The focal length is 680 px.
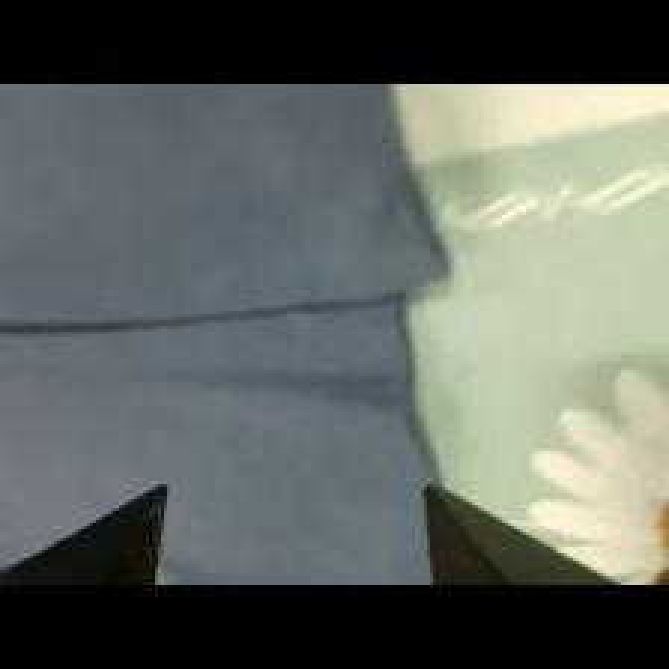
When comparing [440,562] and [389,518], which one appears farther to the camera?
[389,518]

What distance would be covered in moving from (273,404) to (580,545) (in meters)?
0.134

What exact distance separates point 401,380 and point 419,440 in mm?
27

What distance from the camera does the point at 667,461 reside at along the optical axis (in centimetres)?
22.9

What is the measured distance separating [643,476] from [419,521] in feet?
0.298

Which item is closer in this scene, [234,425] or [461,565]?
[461,565]

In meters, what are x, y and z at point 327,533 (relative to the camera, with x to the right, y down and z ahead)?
(0.017, 0.076, 0.321)

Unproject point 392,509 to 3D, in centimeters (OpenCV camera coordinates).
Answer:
(4.4, 6.0, 29.6)

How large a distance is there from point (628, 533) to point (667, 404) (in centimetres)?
5.2

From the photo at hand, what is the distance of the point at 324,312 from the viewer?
268 mm

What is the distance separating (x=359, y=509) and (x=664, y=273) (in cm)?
15.7

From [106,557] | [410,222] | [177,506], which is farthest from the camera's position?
[177,506]

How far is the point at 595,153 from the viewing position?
202 mm

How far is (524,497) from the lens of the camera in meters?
0.263

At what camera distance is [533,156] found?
0.691 ft

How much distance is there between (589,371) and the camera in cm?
23.2

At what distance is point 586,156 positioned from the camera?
20.3 cm

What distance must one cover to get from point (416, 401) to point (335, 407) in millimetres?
36

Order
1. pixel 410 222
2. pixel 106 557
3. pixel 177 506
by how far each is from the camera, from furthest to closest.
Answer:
pixel 177 506 → pixel 410 222 → pixel 106 557

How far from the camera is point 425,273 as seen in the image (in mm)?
243

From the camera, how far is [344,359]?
0.274 metres

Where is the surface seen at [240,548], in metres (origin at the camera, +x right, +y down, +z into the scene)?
(-0.026, 0.092, 0.355)
